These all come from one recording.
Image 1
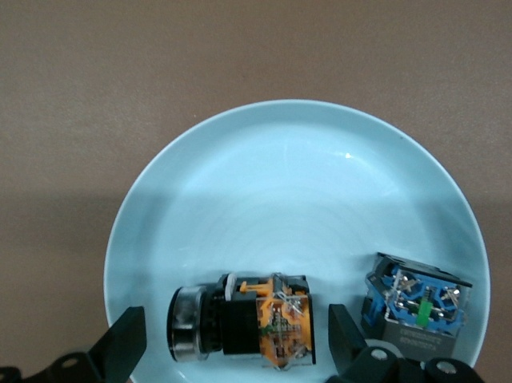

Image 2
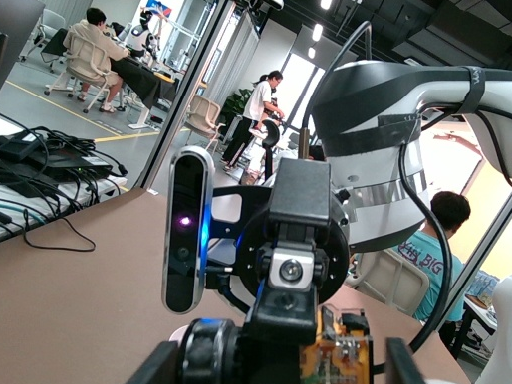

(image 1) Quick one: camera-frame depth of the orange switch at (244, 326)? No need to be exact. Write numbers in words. five inches
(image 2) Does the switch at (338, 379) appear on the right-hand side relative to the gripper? yes
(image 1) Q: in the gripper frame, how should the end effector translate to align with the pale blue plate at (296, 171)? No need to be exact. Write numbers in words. right by one inch; up by three inches
